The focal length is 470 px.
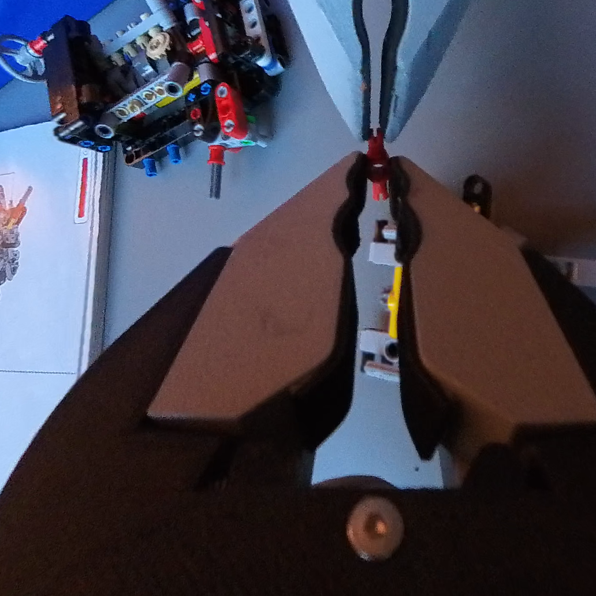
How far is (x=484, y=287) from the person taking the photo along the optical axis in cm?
8.2

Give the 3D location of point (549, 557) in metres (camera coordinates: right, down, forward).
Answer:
(0.026, 0.026, 0.050)

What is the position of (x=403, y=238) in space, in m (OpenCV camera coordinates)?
(0.025, -0.014, 0.104)

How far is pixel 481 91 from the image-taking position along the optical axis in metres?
0.159

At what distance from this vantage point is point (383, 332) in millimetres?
172

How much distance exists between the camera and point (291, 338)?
3.16 inches

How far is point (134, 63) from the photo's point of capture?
0.204 m

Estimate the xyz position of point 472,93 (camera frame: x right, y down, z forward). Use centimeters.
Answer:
(6.8, -7.9, 16.1)

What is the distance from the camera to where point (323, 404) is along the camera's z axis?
0.249ft

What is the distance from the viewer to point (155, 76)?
20.5 centimetres

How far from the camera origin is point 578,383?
0.219 ft

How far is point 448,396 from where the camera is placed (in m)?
0.069
